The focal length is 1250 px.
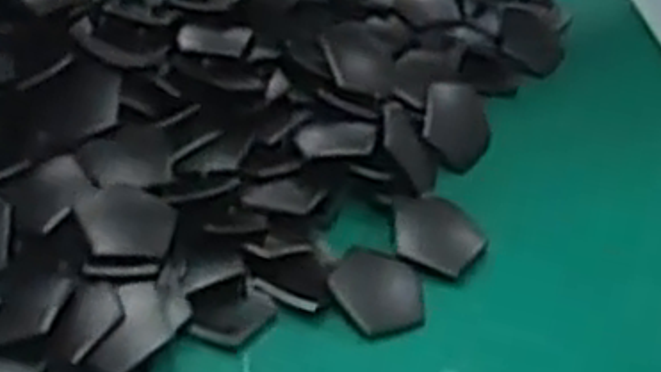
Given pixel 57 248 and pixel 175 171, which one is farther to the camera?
pixel 175 171

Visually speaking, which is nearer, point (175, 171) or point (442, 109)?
point (175, 171)

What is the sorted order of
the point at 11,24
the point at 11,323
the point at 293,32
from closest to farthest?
1. the point at 11,323
2. the point at 11,24
3. the point at 293,32

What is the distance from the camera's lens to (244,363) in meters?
0.224

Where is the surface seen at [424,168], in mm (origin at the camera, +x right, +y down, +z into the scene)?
(19, -4, 262)

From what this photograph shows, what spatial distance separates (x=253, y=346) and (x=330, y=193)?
40 mm

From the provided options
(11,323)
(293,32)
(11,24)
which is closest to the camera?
(11,323)

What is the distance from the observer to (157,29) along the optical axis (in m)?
0.255

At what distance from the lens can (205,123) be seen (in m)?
0.251

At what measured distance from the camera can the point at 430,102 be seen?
0.272 metres

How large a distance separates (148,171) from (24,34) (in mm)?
37

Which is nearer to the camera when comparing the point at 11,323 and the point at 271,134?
the point at 11,323

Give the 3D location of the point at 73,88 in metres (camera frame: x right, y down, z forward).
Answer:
(-0.051, -0.020, 0.246)

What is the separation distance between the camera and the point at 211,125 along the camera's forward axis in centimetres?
25.1

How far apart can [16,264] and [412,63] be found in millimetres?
103

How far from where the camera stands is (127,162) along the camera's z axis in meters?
0.242

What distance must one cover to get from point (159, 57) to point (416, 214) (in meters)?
0.060

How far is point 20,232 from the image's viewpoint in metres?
0.224

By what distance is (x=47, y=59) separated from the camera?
243 millimetres

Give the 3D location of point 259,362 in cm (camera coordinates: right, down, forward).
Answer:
(-1.3, 3.2, 22.5)

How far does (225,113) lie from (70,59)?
0.033 meters

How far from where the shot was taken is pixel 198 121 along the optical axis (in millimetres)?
250

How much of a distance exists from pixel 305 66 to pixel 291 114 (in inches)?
0.49
